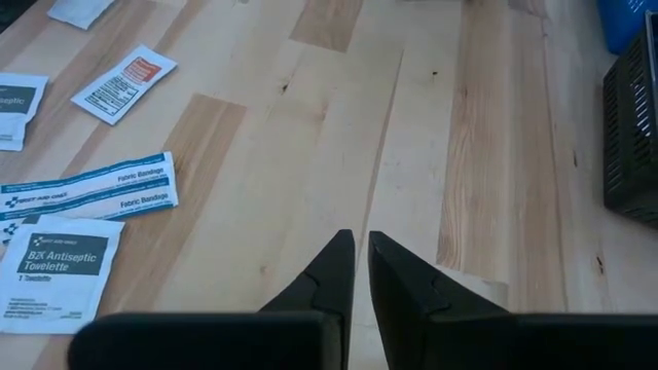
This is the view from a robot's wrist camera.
Q: How far left or right should I steer the arm to line up with the squarish white antiseptic towelette packet at pixel x=56, y=266, in centimetres?
A: left: 14.7
Q: If the hand keeps moving straight where it points, how far until the fingertips are level with the squarish white antiseptic towelette packet at pixel x=56, y=266, in centimetres? Number only.
A: 4.4
